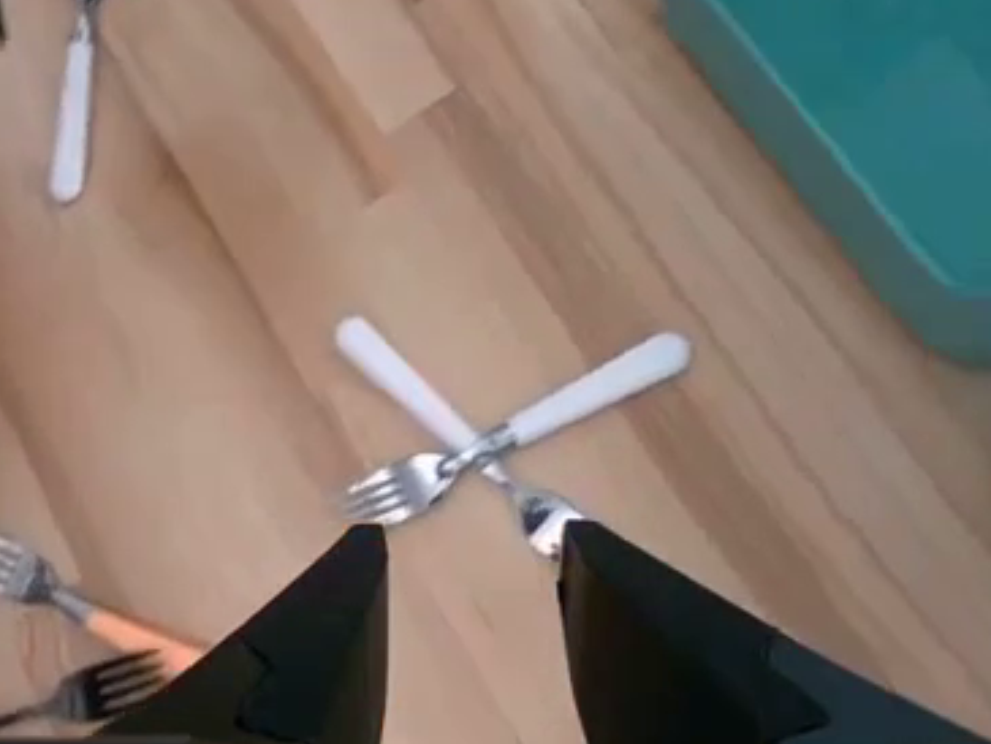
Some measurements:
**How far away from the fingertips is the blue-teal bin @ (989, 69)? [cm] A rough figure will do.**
~39 cm

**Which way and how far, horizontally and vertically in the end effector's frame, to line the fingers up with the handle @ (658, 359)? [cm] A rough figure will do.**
10 cm right, 6 cm down

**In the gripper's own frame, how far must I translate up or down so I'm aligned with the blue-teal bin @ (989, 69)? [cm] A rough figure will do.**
6 cm up

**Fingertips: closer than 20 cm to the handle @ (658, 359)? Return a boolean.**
false

